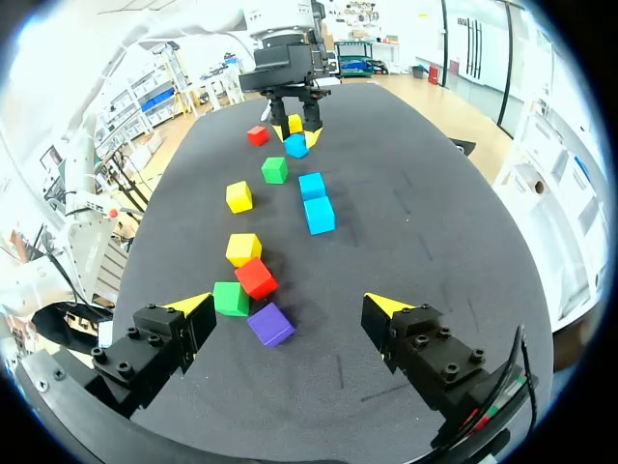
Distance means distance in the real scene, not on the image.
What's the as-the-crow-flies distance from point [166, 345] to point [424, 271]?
237 mm

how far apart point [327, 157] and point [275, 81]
161 mm

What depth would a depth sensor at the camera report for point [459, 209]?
228 mm

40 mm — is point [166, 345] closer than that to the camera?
no

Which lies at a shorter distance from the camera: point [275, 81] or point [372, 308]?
point [372, 308]

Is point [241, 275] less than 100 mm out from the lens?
no

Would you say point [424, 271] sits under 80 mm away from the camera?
no

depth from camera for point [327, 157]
335 mm

